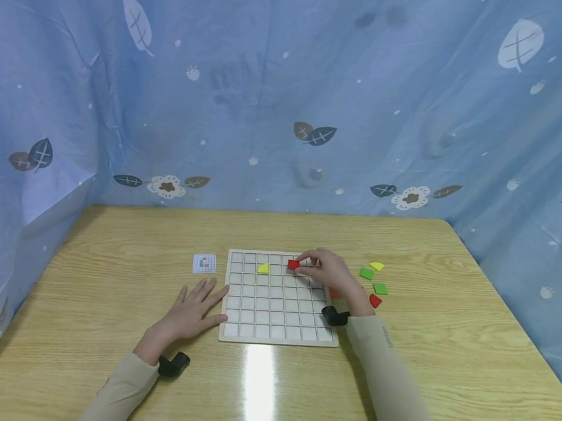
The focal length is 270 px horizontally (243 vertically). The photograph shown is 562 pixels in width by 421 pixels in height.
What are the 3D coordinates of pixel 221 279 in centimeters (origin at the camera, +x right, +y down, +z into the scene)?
(-12.8, 16.5, 57.5)

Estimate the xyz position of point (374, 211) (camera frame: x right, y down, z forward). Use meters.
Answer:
(0.253, 0.003, 0.785)

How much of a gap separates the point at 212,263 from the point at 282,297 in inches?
6.93

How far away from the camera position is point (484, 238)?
0.710 meters

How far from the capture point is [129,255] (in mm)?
591

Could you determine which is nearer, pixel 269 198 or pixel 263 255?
pixel 263 255

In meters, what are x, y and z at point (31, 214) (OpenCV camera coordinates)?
(-0.444, 0.008, 0.438)

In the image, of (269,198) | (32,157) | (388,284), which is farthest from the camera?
(269,198)

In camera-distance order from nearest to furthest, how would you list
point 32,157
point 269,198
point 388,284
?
point 32,157 < point 388,284 < point 269,198

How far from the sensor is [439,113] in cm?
56.2

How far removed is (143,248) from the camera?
23.96 inches

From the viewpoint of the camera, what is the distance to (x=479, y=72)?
511 millimetres

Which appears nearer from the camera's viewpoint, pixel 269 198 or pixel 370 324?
pixel 370 324

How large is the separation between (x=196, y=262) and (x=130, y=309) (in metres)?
0.165

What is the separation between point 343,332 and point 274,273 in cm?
18.2

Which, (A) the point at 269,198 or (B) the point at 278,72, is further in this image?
(A) the point at 269,198

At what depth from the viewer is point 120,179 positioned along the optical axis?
0.611 m

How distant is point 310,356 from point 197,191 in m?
0.466

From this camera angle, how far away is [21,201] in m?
0.425

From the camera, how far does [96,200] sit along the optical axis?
667 millimetres

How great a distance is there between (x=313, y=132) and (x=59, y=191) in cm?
51.9

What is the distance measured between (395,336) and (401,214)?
372 mm

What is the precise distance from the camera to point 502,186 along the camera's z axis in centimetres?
67.4
